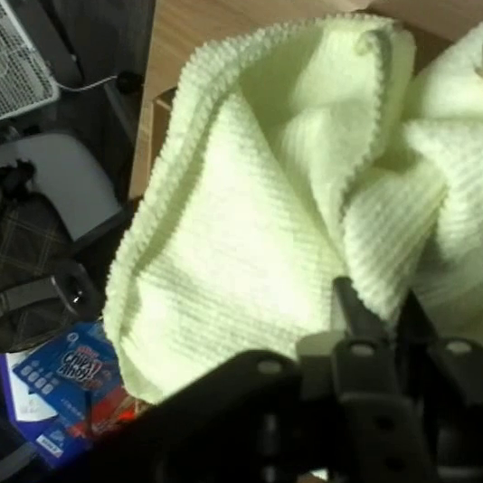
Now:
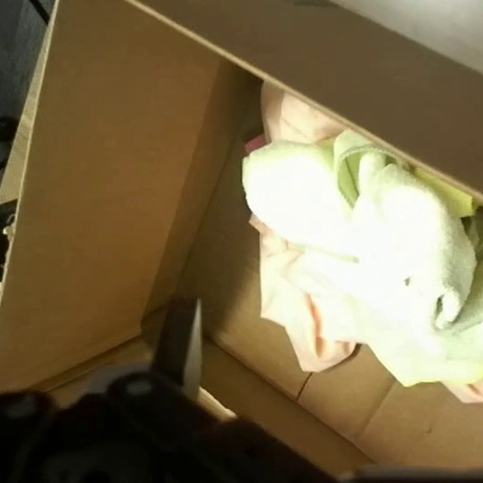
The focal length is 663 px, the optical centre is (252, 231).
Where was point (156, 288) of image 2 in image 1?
hidden
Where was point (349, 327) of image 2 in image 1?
hidden
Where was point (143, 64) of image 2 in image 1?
hidden
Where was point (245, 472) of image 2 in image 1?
on the gripper
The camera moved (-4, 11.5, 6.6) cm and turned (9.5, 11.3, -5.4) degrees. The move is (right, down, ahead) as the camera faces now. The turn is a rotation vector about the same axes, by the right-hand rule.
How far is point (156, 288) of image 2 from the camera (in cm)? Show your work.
In image 1: hidden, so can't triangulate
Depth by eye ≈ 64.1 cm
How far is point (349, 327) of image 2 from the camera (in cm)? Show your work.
In image 1: hidden, so can't triangulate
Depth by eye ≈ 57.3 cm
